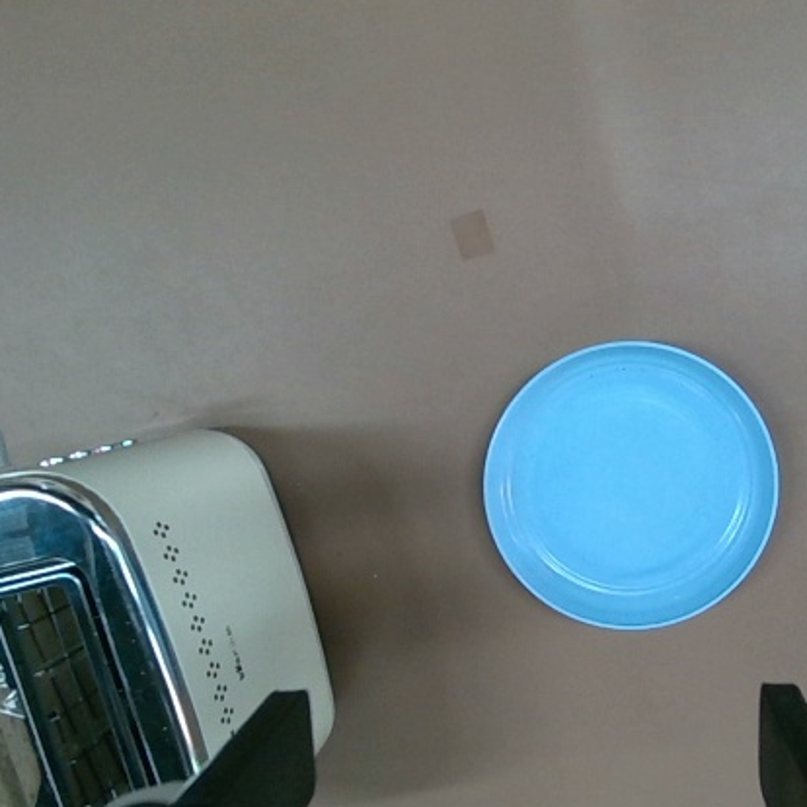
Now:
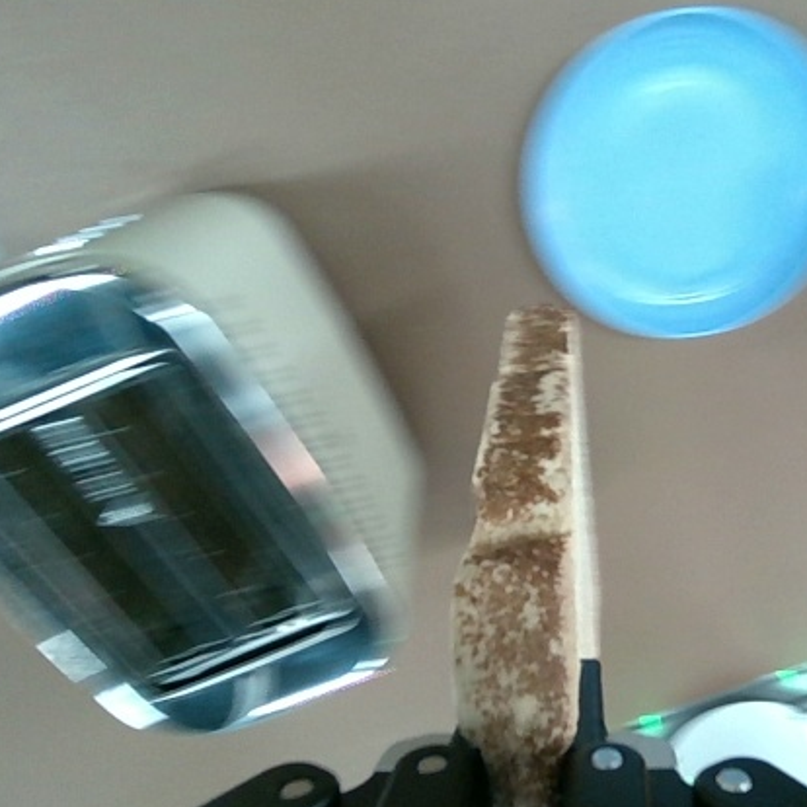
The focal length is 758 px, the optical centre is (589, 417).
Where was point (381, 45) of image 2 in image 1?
[379, 335]
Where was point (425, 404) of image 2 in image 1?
[358, 649]
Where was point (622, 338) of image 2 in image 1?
[556, 618]
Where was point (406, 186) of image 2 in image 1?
[378, 449]
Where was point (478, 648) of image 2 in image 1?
moved
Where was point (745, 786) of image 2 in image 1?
on the gripper
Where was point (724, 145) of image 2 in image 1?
[667, 456]
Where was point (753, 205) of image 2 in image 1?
[691, 514]
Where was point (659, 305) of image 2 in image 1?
[592, 593]
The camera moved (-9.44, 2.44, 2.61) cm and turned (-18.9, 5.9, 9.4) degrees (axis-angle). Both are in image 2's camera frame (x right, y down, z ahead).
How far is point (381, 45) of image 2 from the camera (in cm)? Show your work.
In image 1: (379, 335)
Lens distortion: small
Corrected for the turn = (379, 335) rotated by (18.9, -5.9, -9.4) degrees = (234, 104)
Parallax in x = 234 - 381 = -147 px
Pixels from centre = 234 - 589 = -355 px
Depth = (focal length × move right - pixels from centre × move ahead) / parallax = (758 × (-9.44) - (-355) × 2.61) / (-147) = (-7155.52 - (-926.55)) / (-147) = -6228.97 / (-147) = 42.4 cm
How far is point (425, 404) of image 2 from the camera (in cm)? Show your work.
In image 1: (358, 649)
Lens distortion: small
Corrected for the turn = (358, 649) rotated by (18.9, -5.9, -9.4) degrees = (305, 436)
Parallax in x = 305 - 425 = -120 px
Pixels from centre = 305 - 589 = -284 px
Depth = (focal length × move right - pixels from centre × move ahead) / parallax = (758 × (-9.44) - (-284) × 2.61) / (-120) = (-7155.52 - (-741.24)) / (-120) = -6414.28 / (-120) = 53.5 cm
